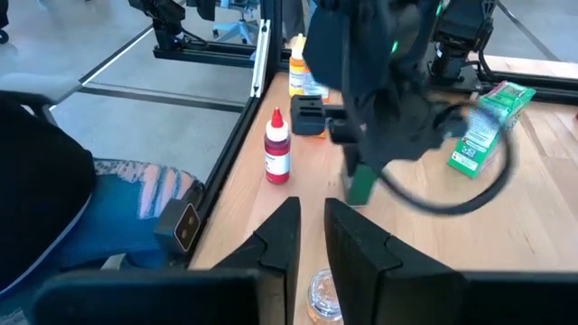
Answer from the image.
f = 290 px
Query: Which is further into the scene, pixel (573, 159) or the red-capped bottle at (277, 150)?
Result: Farther: pixel (573, 159)
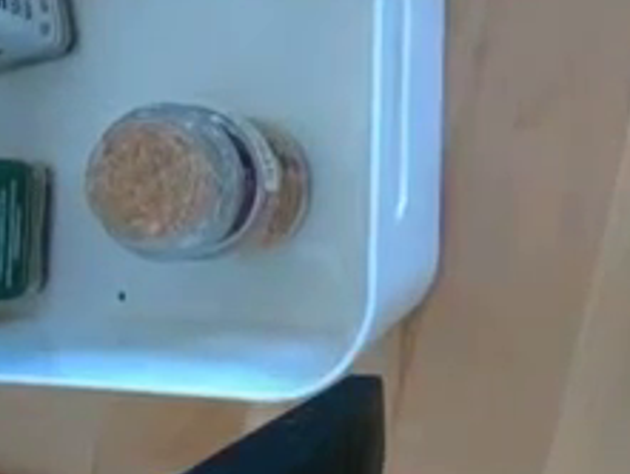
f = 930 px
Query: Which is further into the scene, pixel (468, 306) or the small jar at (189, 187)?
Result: Farther: pixel (468, 306)
